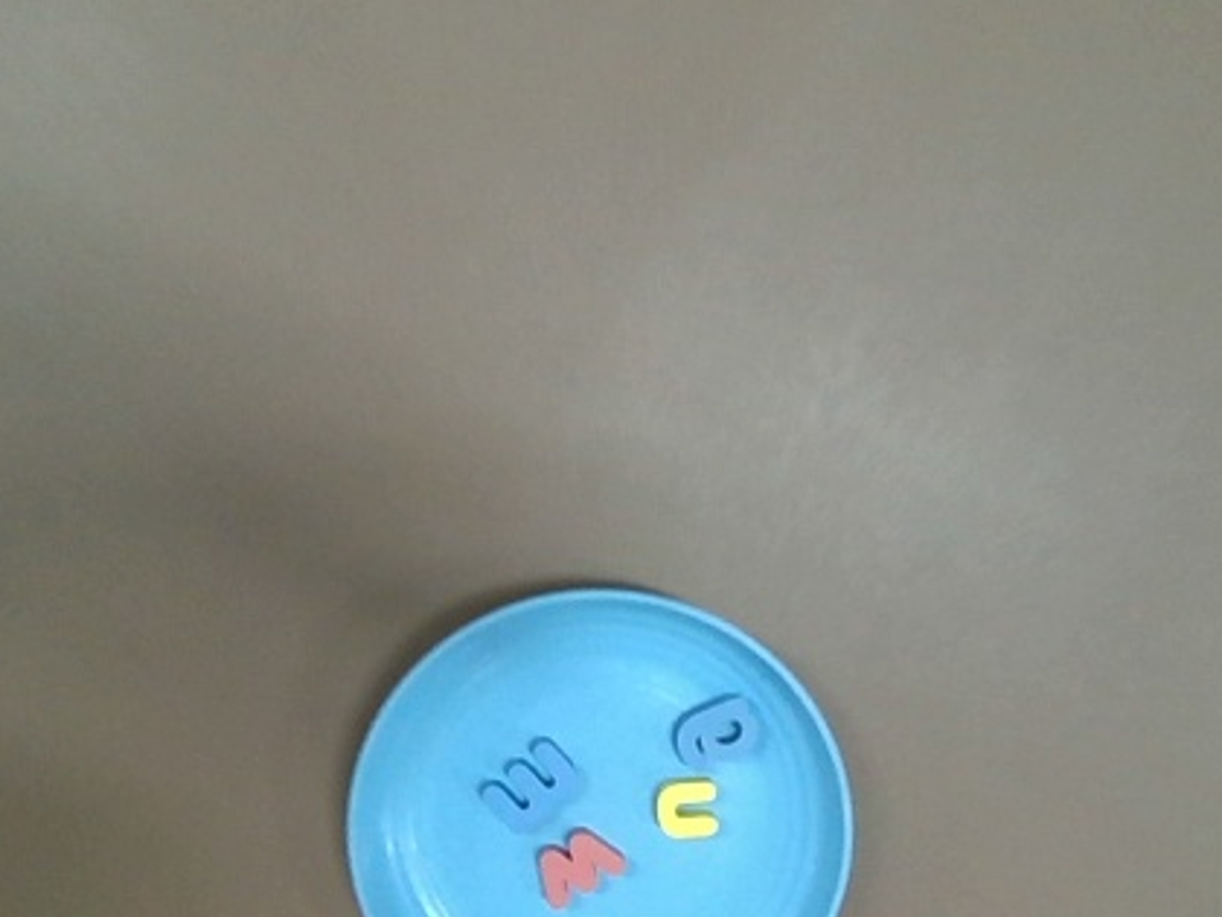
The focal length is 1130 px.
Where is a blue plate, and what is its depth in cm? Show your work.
Location: (603, 796)
Edges: (350, 829), (851, 829)
Span in the image = 851 − 350 = 501 px
True span ≈ 19.5 cm
Distance = focal length × true span ÷ span in the image = 1130 × 19.5 ÷ 501 = 44.0 cm
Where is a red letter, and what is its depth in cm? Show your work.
Location: (568, 868)
Edges: (541, 885), (609, 846)
Span in the image = √((609 − 541)² + (885 − 846)²) = 78 px
True span ≈ 3.2 cm
Distance = focal length × true span ÷ span in the image = 1130 × 3.2 ÷ 78 = 46.4 cm
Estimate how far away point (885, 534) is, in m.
0.440
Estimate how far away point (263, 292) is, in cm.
42.2
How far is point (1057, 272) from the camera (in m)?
0.423
